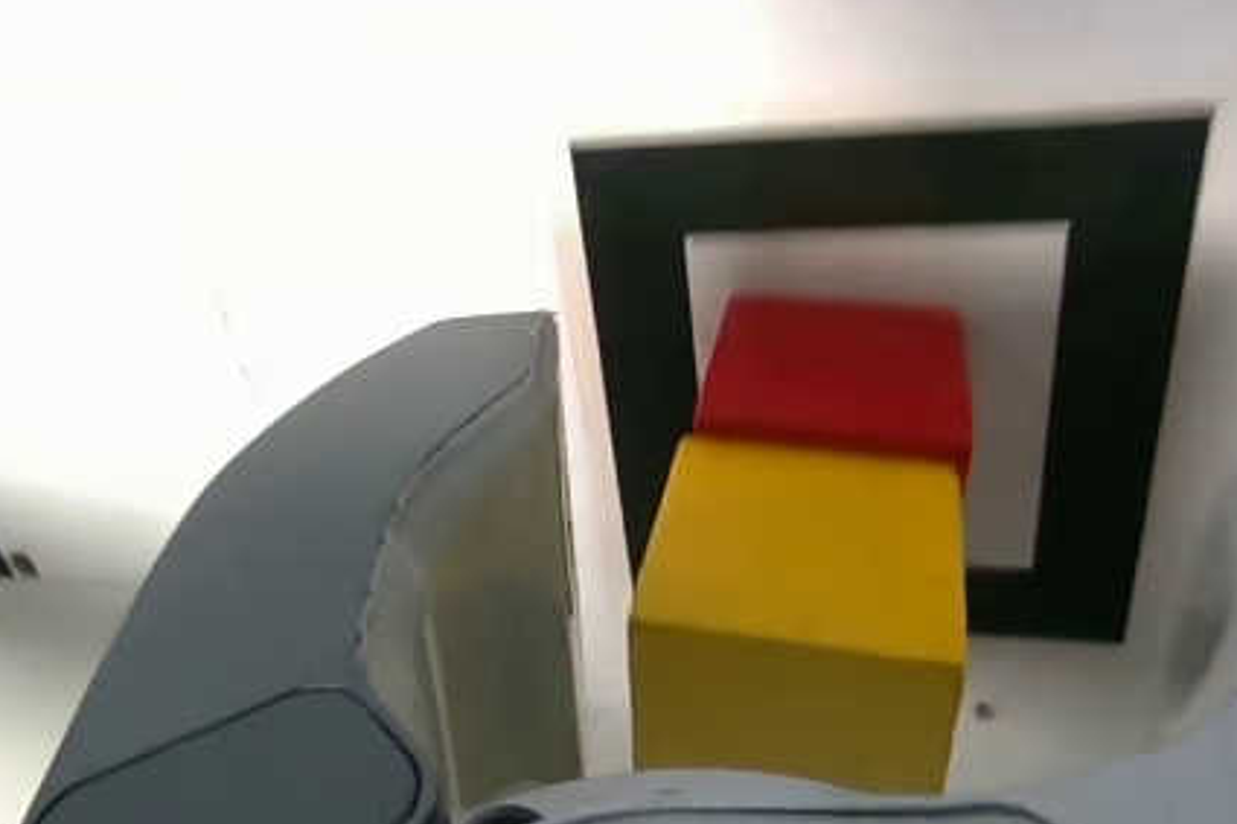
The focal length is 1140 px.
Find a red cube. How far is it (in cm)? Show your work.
Pixel: (854, 377)
Endpoints: (715, 353), (970, 396)
Size in pixels = √((970 - 715)² + (396 - 353)²) = 259 px
Physical size ≈ 3.9 cm
Depth = focal length · physical size / size in pixels = 1140 · 3.9 / 259 = 17.2 cm
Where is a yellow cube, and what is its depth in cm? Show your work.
Pixel: (801, 586)
Endpoints: (636, 599), (964, 631)
Size in pixels = √((964 - 636)² + (631 - 599)²) = 330 px
Physical size ≈ 3.9 cm
Depth = focal length · physical size / size in pixels = 1140 · 3.9 / 330 = 13.5 cm
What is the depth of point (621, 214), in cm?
19.7
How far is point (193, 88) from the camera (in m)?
0.205
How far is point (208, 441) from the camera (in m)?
0.254
